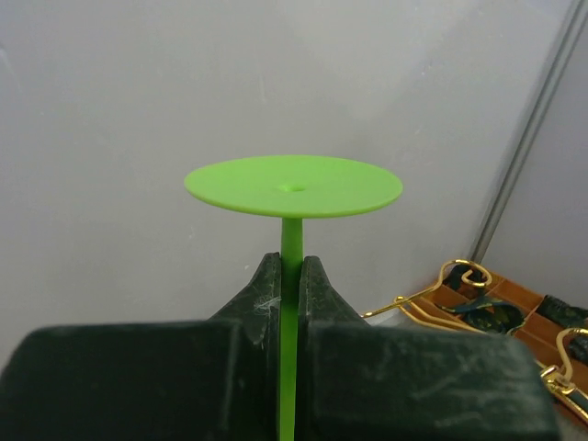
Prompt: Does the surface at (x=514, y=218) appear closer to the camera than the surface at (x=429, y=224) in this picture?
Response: no

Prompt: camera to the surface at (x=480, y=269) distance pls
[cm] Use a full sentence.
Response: By my estimate, the surface at (x=480, y=269) is 75.7 centimetres from the camera.

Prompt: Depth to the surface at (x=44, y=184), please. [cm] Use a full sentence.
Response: The surface at (x=44, y=184) has a depth from the camera of 24.2 centimetres.

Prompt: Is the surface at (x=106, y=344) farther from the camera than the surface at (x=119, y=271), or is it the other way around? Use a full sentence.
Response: Out of the surface at (x=106, y=344) and the surface at (x=119, y=271), the one further from the camera is the surface at (x=119, y=271).

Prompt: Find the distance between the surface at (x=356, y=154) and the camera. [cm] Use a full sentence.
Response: From where the picture was taken, the surface at (x=356, y=154) is about 44.9 centimetres away.

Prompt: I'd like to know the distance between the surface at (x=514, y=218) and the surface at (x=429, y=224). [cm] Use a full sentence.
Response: Between the surface at (x=514, y=218) and the surface at (x=429, y=224), the distance is 31.0 centimetres.

